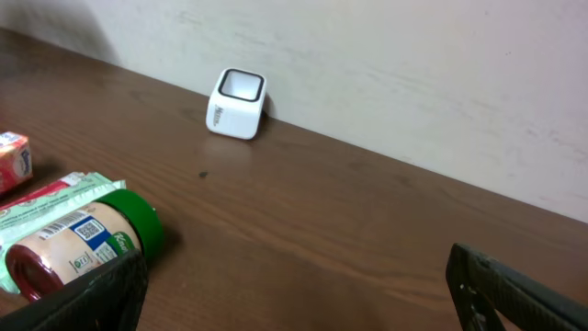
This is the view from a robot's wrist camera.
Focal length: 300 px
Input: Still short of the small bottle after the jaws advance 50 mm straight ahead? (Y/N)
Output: Y
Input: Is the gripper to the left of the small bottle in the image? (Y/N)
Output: N
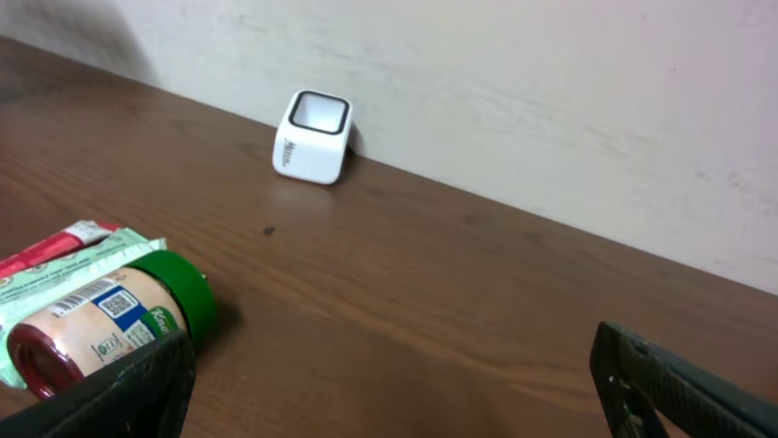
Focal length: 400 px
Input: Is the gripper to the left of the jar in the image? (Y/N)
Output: N
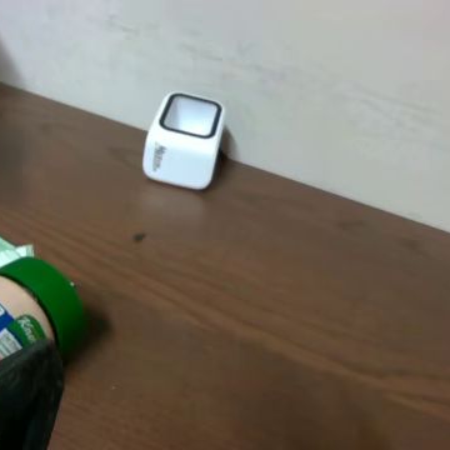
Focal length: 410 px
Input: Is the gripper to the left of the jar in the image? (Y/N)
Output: N
